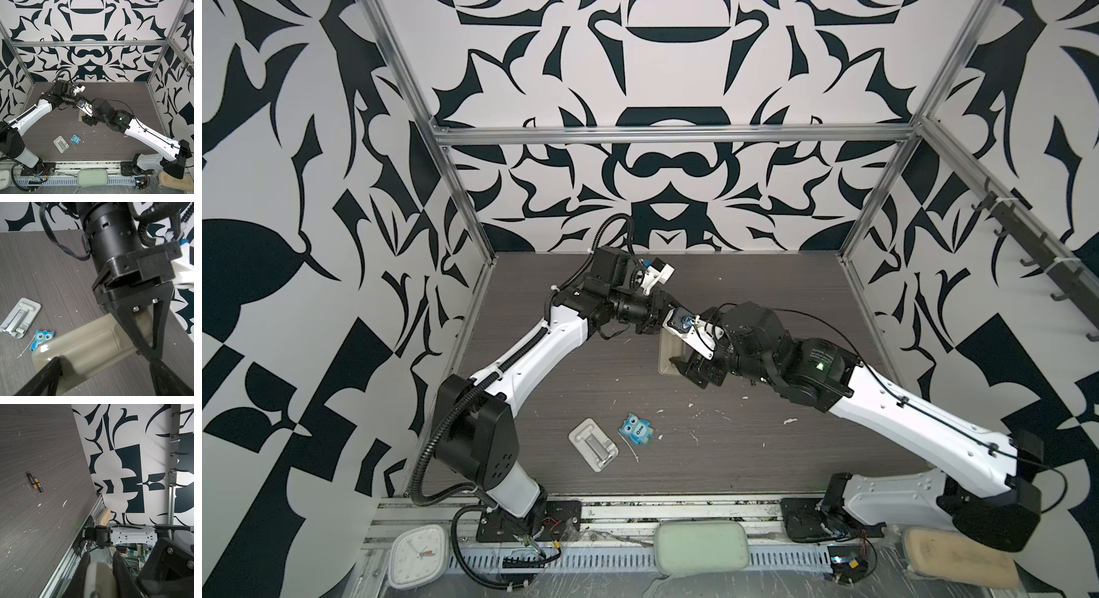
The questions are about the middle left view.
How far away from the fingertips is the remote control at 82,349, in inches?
About 1.0 inches.
